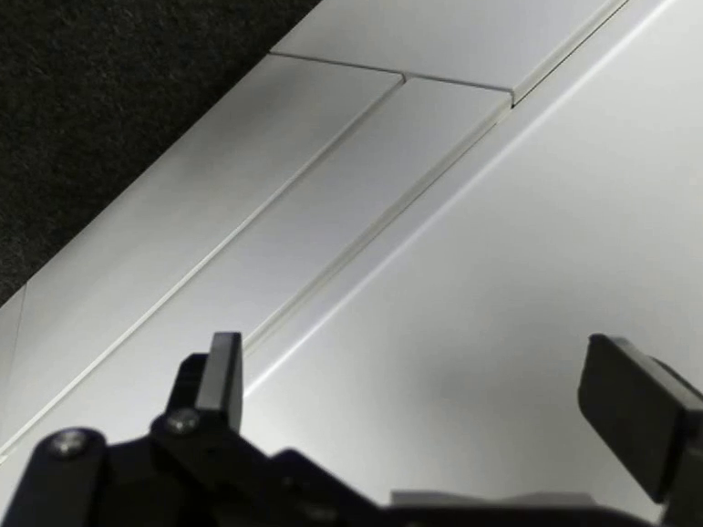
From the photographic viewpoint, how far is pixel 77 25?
131.3 cm

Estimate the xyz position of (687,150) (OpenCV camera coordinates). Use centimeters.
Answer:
(27.9, -9.4, 58.5)

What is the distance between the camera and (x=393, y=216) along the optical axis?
2.005 feet

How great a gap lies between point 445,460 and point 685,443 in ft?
1.557

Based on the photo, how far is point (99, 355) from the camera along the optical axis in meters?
0.794

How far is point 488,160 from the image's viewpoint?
58.0 cm

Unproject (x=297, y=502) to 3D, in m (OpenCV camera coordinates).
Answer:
(-0.007, 0.032, 0.088)

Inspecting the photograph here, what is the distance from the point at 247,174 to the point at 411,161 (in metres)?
0.348

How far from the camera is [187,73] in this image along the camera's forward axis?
1427 millimetres

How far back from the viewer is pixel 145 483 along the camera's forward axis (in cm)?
10.6

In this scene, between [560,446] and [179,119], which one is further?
[179,119]

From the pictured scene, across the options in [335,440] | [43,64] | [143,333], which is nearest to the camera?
[335,440]

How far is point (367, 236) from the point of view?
607mm

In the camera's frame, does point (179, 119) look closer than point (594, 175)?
No

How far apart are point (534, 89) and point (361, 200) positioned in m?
0.182

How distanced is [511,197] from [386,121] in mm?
228

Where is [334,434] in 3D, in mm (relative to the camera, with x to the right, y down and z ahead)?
(-15, 142, 550)

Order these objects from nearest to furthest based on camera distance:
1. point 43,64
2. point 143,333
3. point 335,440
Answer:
point 335,440 → point 143,333 → point 43,64

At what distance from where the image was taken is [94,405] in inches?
27.64

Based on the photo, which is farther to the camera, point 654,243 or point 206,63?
point 206,63

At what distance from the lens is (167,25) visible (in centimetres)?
137.8

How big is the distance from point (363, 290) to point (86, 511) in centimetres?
47.2

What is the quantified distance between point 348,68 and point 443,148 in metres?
0.425
